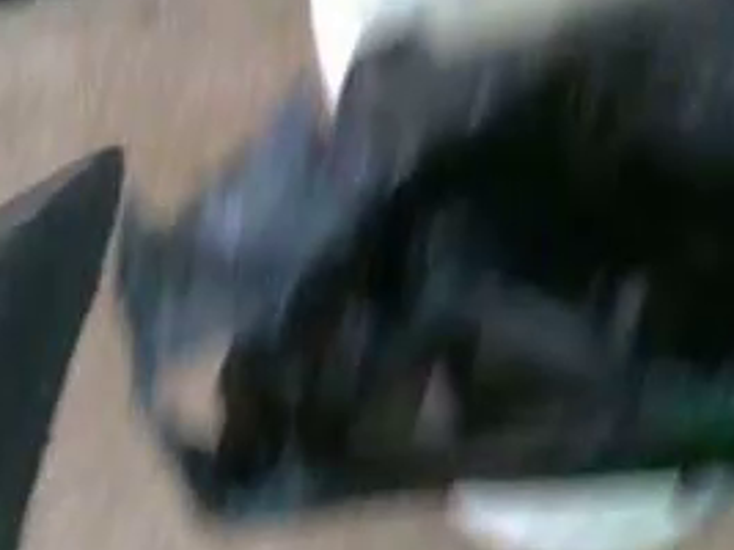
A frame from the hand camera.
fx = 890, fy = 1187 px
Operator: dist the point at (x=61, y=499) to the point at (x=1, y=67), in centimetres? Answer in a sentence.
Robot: The segment joining the point at (x=61, y=499) and the point at (x=1, y=67) has a length of 23.9 centimetres.
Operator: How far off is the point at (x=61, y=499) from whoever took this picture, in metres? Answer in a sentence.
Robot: The point at (x=61, y=499) lies at roughly 0.504 metres from the camera.
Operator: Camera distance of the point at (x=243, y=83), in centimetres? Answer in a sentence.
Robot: The distance from the camera to the point at (x=243, y=83) is 60.8 centimetres.
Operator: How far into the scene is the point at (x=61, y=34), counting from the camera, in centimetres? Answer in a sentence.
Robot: The camera is separated from the point at (x=61, y=34) by 61.8 centimetres.
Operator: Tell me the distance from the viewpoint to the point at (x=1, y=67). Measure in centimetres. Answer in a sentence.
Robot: Measured from the camera, the point at (x=1, y=67) is 60.7 centimetres away.
